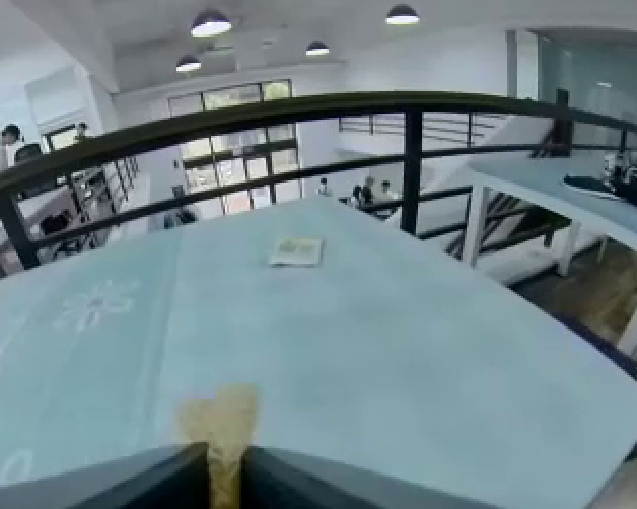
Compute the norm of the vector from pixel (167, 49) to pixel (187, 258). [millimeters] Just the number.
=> 6774
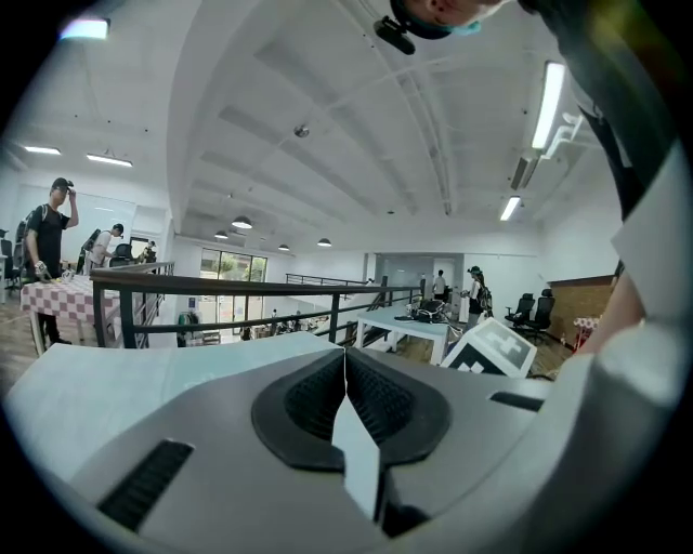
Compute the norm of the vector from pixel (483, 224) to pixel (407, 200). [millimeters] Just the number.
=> 2513
